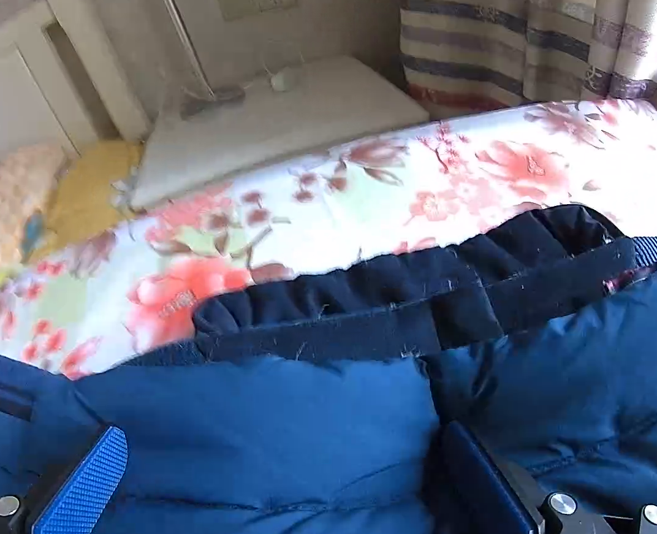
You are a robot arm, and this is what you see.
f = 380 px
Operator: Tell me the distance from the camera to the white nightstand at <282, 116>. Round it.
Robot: 64 cm.
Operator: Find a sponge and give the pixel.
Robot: No sponge in view, so I can't say.
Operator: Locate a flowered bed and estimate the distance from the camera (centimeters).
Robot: <343, 190>, 23 cm
